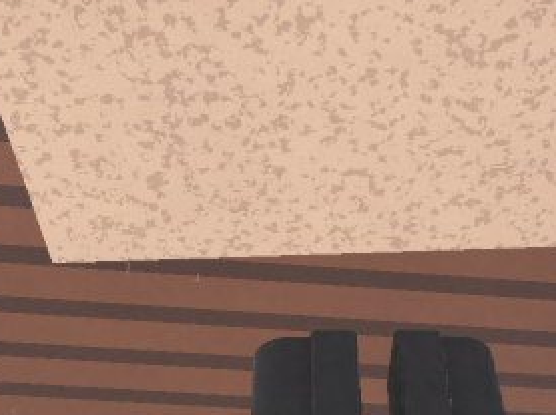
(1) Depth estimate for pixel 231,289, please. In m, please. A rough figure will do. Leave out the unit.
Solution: 0.30
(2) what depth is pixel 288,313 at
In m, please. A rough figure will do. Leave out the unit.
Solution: 0.31
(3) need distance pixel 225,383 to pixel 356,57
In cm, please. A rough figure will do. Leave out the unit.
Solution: 19
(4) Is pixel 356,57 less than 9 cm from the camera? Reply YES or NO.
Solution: NO
